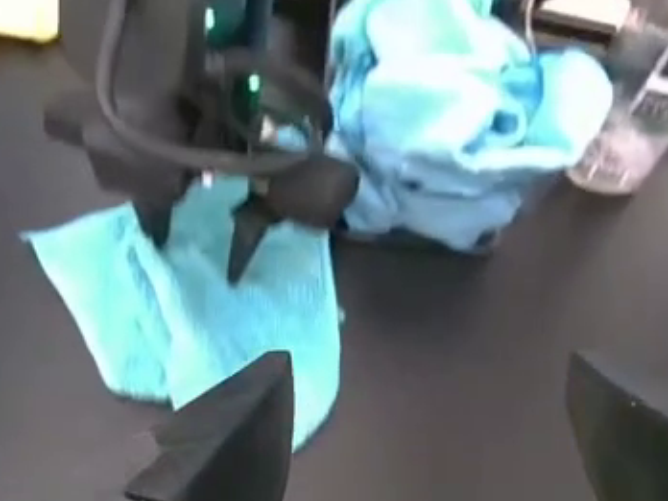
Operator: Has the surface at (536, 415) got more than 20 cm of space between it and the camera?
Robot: Yes
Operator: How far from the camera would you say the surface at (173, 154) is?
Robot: 28.6 cm
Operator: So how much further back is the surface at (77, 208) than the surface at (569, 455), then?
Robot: 6.0 cm
